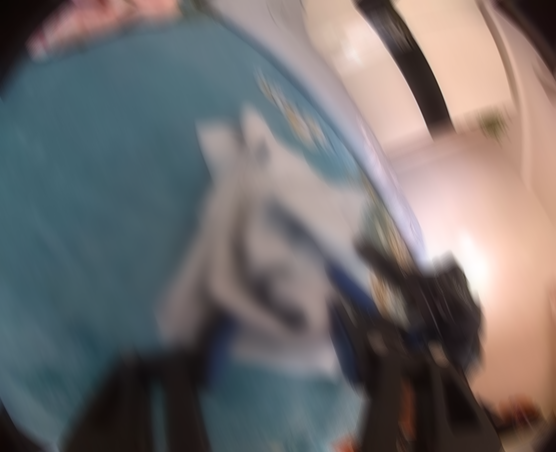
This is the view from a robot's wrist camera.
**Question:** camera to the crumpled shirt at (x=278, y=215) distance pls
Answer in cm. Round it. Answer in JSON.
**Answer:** {"answer_cm": 14}

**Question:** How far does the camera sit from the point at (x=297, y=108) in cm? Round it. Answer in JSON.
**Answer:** {"answer_cm": 39}

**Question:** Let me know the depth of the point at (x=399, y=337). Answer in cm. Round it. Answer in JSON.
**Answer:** {"answer_cm": 18}

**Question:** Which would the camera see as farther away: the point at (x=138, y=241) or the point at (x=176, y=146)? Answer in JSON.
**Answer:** {"answer": "point at (x=176, y=146)"}

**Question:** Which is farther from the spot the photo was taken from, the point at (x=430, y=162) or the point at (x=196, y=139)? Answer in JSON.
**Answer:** {"answer": "point at (x=430, y=162)"}

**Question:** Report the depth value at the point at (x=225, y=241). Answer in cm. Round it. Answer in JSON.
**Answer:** {"answer_cm": 12}

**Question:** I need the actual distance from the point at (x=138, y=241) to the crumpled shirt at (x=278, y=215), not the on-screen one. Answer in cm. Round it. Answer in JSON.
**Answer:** {"answer_cm": 9}

